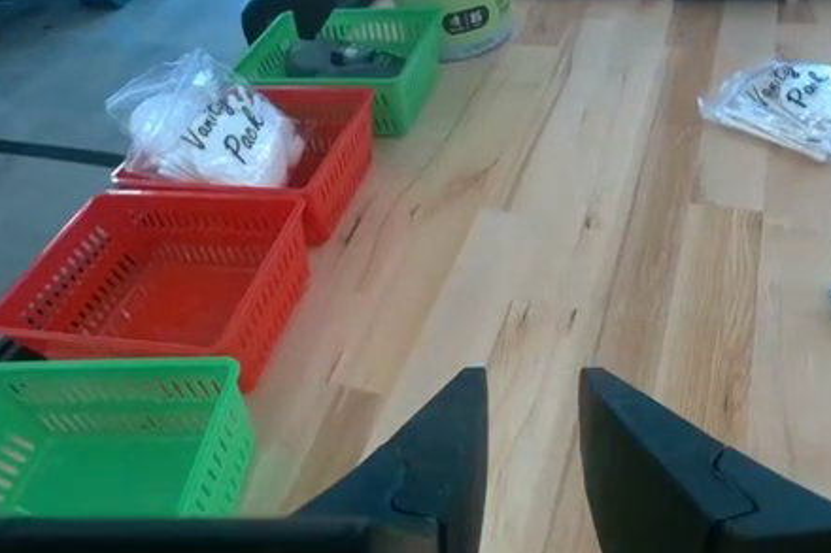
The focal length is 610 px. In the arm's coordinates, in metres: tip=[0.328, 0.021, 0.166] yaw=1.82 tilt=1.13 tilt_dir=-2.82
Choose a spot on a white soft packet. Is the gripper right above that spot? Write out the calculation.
White soft packet: at (210, 133)
Where the gripper would land: below the image
Error right in the image ≈ -0.209 m
Error up in the image ≈ 0.287 m
Image right, in the arm's axes = (cos(yaw), sin(yaw)) = (cos(1.82), sin(1.82)) = (-0.247, 0.969)
Image up, in the arm's axes = (-sin(yaw), cos(yaw)) = (-0.969, -0.247)
Move = error right · image right + error up · image up = -0.209 · (-0.247, 0.969) + 0.287 · (-0.969, -0.247) = (-0.226, -0.273) m
New position = tip + move = (0.328, 0.021) + (-0.226, -0.273) = (0.102, -0.252) m
Length of the move = √((-0.226)² + (-0.273)²) = 0.354 m
Lined up (within 0.02 m)? 0.354 ≥ 0.02, so no
